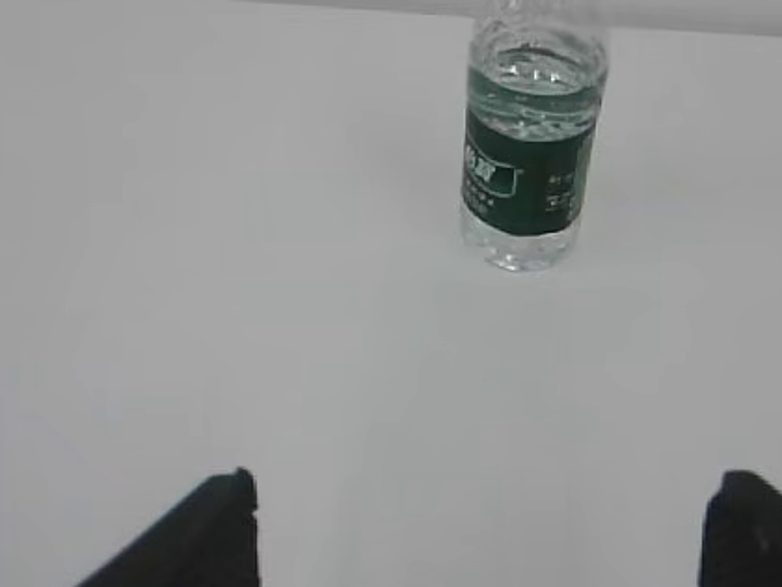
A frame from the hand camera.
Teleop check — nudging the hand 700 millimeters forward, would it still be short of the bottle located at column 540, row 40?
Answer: no
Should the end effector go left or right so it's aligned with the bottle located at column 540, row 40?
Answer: right
